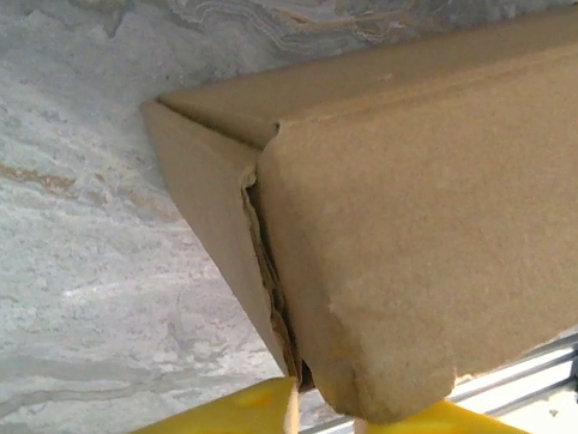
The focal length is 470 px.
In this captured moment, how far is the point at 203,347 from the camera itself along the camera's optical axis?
271mm

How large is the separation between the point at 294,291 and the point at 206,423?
3.0 centimetres

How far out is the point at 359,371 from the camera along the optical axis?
74 mm

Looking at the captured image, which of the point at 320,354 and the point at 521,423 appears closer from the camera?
the point at 320,354

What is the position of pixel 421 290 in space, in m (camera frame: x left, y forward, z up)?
(-0.023, 0.082, -0.013)

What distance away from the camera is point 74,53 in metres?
0.205

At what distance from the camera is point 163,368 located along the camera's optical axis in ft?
0.871

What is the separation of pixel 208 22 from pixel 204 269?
0.407ft

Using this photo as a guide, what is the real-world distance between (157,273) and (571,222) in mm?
200

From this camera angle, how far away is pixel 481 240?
9.0cm

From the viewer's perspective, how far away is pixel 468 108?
0.339ft

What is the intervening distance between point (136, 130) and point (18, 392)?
14.4cm

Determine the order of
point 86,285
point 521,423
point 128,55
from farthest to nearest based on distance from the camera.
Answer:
point 521,423, point 86,285, point 128,55

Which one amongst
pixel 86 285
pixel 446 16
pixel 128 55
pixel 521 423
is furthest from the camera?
pixel 521 423

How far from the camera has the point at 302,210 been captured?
0.275ft

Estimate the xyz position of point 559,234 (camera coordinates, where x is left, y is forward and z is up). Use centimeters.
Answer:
(-5.7, 9.6, -0.4)

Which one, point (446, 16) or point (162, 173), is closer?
point (162, 173)

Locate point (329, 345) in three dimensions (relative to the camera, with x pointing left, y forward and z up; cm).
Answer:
(-0.7, 8.1, -2.2)

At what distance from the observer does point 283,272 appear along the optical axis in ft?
0.310

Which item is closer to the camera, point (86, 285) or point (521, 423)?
point (86, 285)

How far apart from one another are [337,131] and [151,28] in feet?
0.505

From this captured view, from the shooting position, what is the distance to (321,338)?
0.084 m
